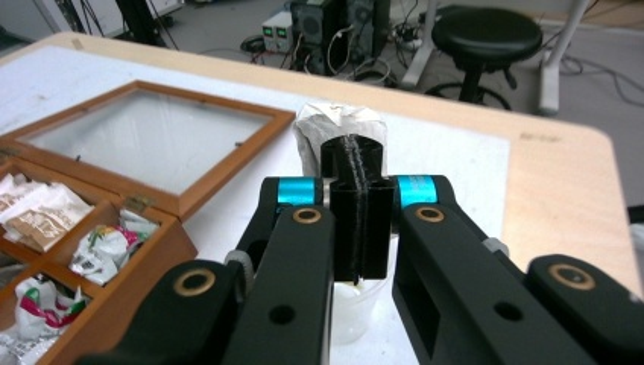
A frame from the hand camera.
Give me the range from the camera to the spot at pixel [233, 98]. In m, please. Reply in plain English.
Relative to the camera, the spot at pixel [233, 98] sits at a depth of 0.448 metres.
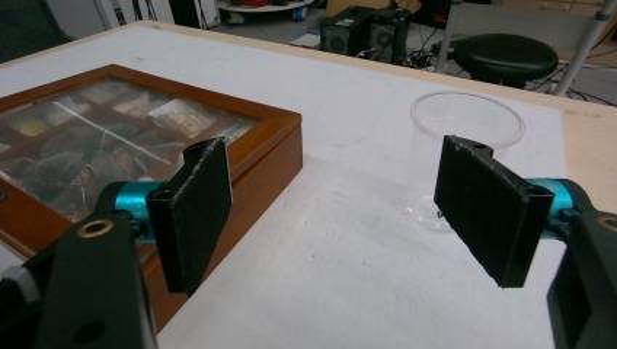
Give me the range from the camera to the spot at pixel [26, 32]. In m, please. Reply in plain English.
Relative to the camera, the spot at pixel [26, 32] sits at a depth of 2.166 metres.
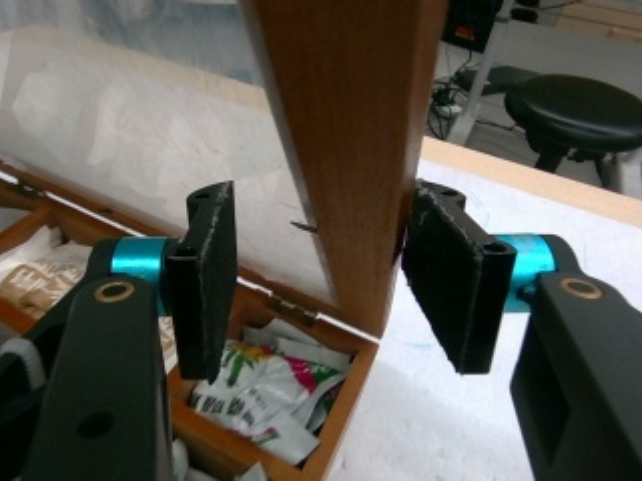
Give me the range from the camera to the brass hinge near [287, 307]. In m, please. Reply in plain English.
Relative to the camera, the brass hinge near [287, 307] sits at a depth of 0.198 metres.
